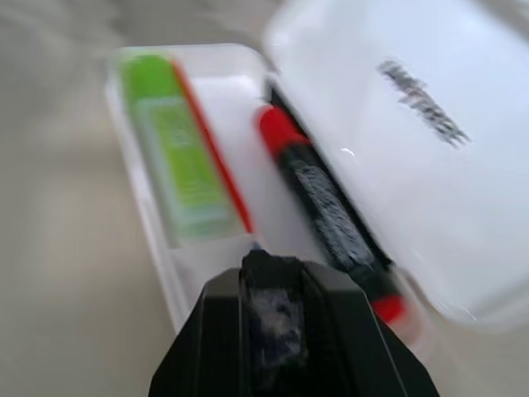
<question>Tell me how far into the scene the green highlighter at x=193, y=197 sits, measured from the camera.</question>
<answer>16.9 centimeters.</answer>
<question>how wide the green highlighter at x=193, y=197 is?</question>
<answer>2.6 centimeters.</answer>
